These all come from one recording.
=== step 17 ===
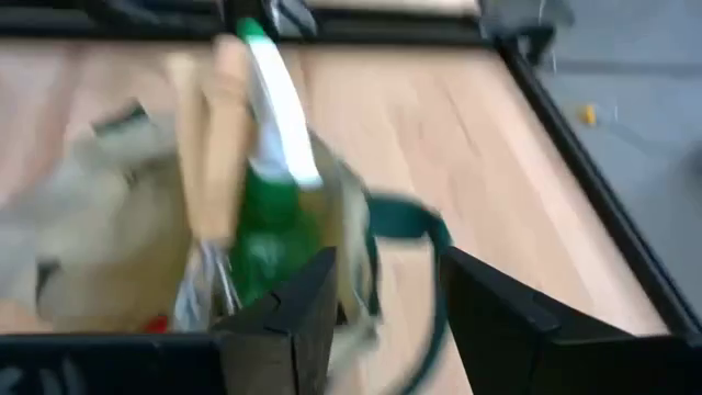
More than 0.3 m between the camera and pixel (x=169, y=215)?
no
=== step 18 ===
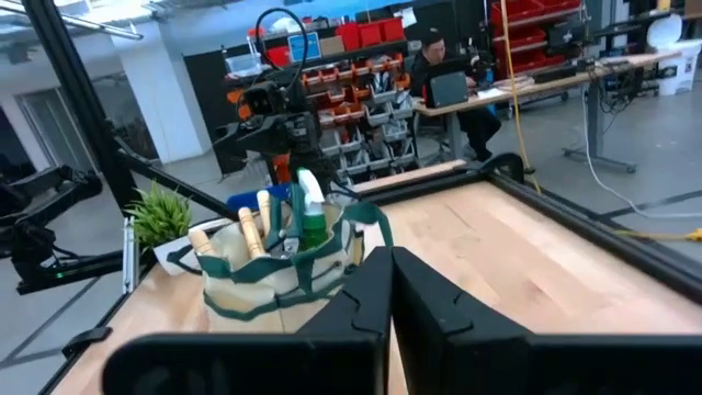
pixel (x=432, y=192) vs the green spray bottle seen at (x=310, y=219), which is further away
pixel (x=432, y=192)
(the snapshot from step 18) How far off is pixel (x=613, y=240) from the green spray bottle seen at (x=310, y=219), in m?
0.391
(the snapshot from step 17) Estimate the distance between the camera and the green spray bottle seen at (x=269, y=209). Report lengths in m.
0.183
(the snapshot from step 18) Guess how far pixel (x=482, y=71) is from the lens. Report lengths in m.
2.525
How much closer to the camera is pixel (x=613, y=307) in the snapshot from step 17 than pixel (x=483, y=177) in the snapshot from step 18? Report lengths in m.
0.428
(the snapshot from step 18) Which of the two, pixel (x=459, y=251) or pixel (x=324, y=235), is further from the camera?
pixel (x=459, y=251)
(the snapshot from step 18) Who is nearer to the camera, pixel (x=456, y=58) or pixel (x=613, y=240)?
pixel (x=613, y=240)
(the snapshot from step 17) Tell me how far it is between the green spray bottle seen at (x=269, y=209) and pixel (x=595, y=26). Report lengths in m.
3.159
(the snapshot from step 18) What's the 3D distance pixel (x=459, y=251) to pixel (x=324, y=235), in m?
0.234
